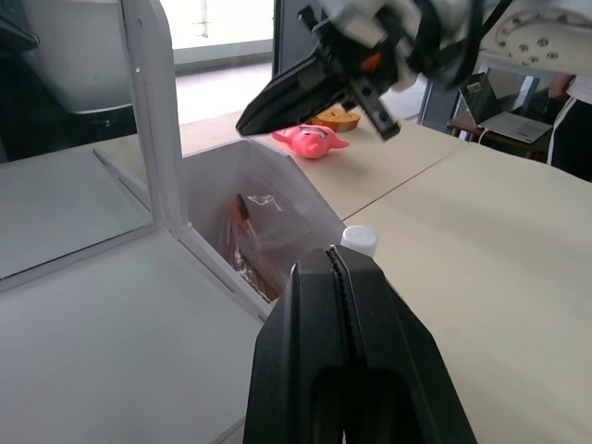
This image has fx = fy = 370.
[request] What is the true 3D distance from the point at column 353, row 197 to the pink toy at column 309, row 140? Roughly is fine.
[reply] 11cm
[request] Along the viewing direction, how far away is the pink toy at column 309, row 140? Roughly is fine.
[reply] 55cm
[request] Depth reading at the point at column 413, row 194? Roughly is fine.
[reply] 52cm
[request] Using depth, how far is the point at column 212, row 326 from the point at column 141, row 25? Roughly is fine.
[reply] 13cm
